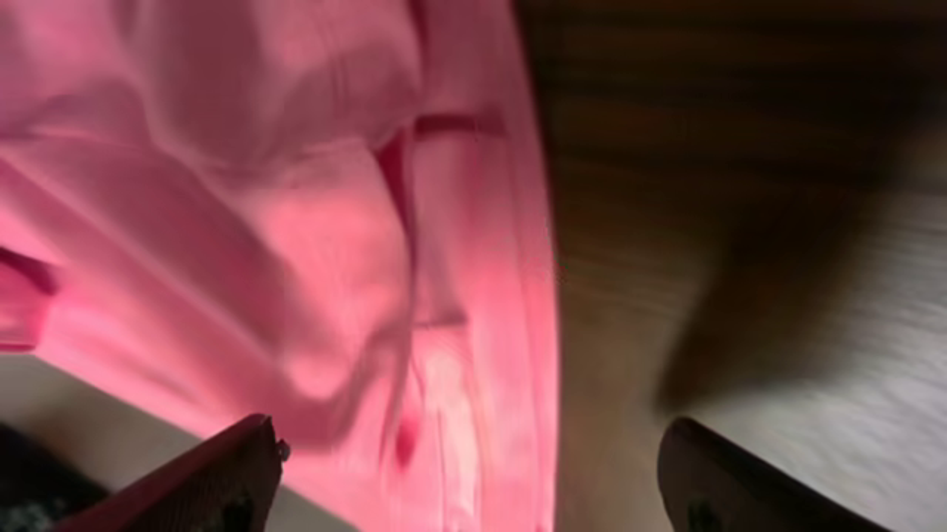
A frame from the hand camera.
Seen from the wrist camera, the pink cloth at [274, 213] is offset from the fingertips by 4 cm to the left.
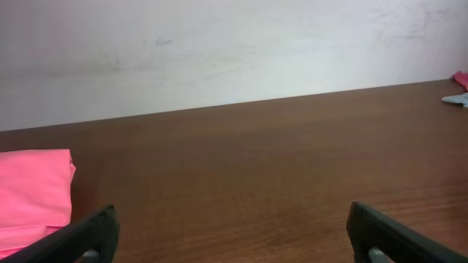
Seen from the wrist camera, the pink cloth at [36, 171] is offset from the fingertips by 27 cm to the left.
